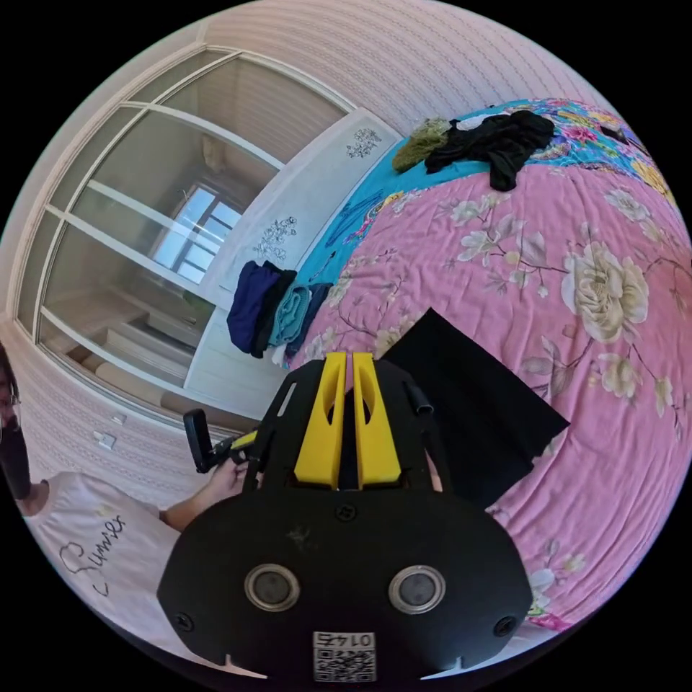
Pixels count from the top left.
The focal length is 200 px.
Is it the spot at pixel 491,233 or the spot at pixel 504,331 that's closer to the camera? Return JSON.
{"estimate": "spot at pixel 504,331"}

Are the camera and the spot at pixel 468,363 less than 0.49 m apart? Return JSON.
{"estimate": true}

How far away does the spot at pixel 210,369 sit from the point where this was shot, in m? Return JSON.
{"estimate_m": 1.259}

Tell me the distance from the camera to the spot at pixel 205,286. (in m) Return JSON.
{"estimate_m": 0.997}

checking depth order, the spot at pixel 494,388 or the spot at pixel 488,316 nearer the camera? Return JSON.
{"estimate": "spot at pixel 494,388"}

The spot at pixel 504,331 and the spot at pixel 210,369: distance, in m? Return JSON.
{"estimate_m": 1.587}

